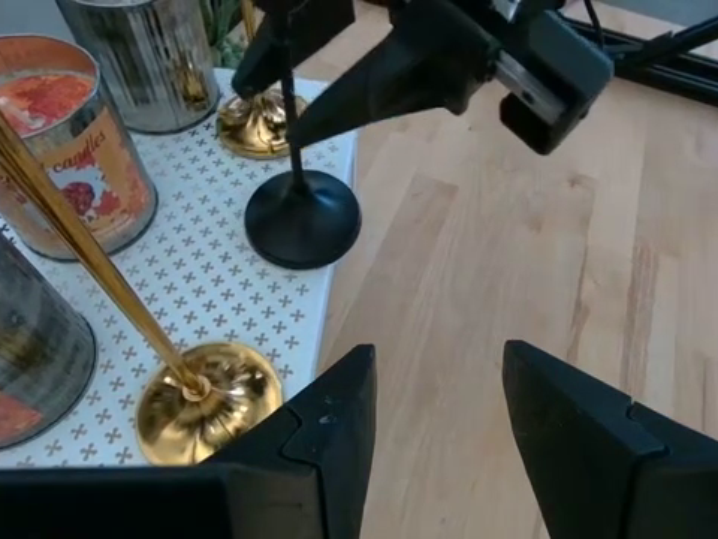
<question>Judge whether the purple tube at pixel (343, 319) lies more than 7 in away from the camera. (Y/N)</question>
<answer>I don't see the purple tube anywhere in the frame.</answer>
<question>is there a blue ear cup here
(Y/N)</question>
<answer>N</answer>
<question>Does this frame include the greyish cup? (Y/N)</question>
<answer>Y</answer>
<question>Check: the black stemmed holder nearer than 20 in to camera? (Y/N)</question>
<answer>Y</answer>
